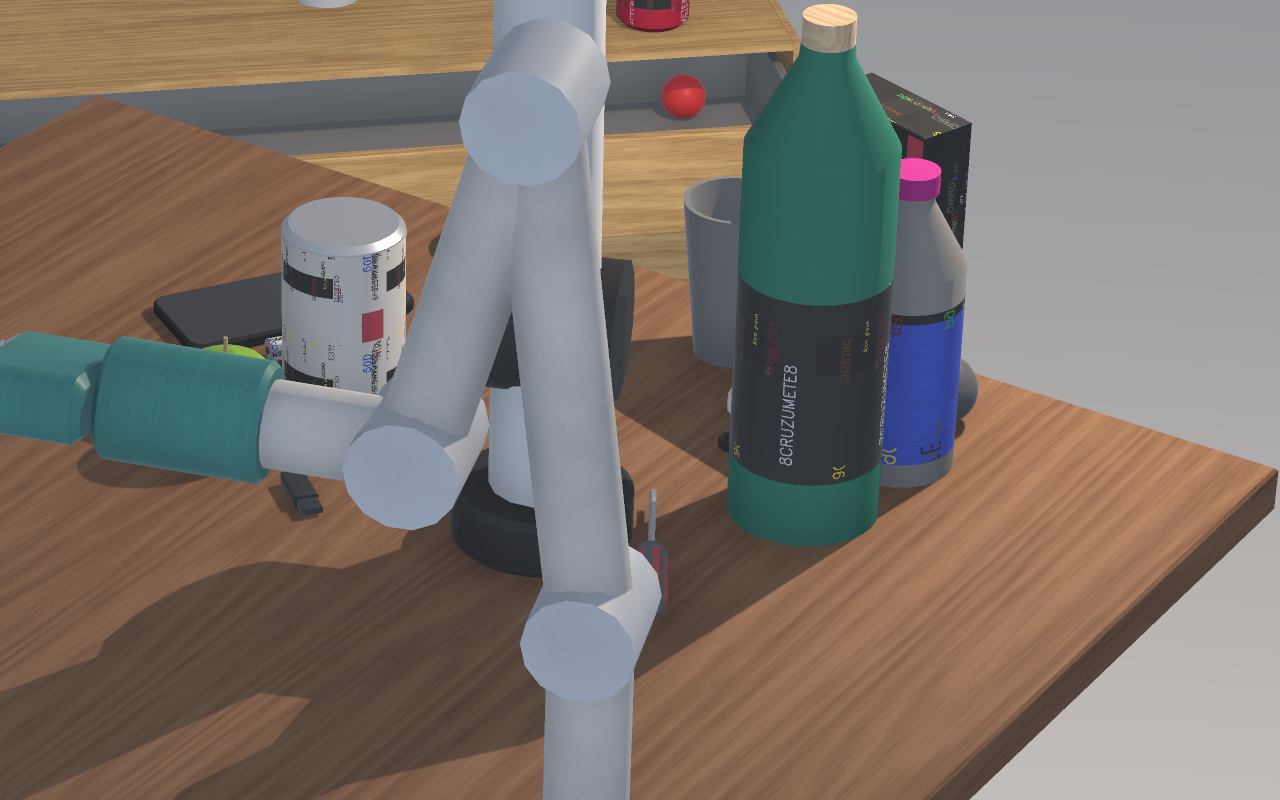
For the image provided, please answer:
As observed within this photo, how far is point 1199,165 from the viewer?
493.4 cm

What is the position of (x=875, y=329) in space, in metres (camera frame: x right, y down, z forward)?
(0.132, -0.039, 2.515)

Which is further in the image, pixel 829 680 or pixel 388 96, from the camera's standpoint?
pixel 388 96

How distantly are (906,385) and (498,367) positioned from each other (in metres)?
0.26

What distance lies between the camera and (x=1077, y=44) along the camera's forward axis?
205.05 inches

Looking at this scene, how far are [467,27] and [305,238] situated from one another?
1.32 m

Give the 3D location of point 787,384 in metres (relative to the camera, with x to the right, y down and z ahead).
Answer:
(0.083, -0.009, 2.517)

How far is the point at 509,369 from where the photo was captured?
247.8 cm

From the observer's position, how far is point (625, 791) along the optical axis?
7.055 ft

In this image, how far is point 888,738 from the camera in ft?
7.85

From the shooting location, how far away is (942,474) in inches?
103.86

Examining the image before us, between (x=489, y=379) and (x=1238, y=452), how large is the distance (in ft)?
6.55

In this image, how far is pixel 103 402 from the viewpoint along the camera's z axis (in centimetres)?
208.3

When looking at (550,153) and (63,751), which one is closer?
(550,153)

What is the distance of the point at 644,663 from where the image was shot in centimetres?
245.0

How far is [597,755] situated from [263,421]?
226 mm

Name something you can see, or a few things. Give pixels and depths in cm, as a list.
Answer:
- USB stick (301, 493): 258.4 cm

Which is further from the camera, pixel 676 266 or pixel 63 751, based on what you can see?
pixel 676 266
